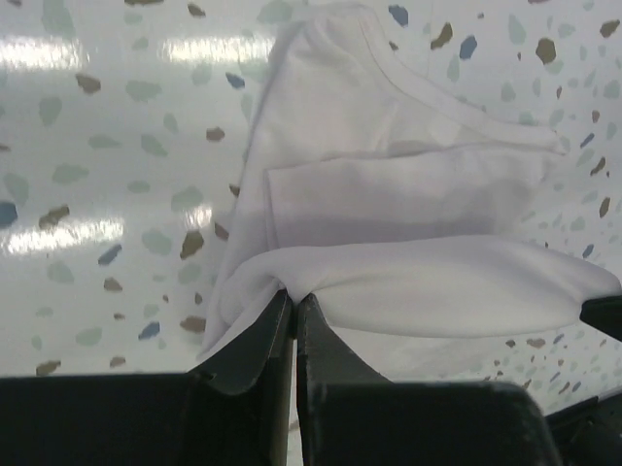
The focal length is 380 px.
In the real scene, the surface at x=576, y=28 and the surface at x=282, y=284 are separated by 0.30 metres, point to point.
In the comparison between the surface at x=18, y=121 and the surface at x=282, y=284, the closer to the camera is the surface at x=282, y=284.
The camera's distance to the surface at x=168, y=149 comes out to 0.21 metres.
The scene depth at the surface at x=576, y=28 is 0.28 metres.
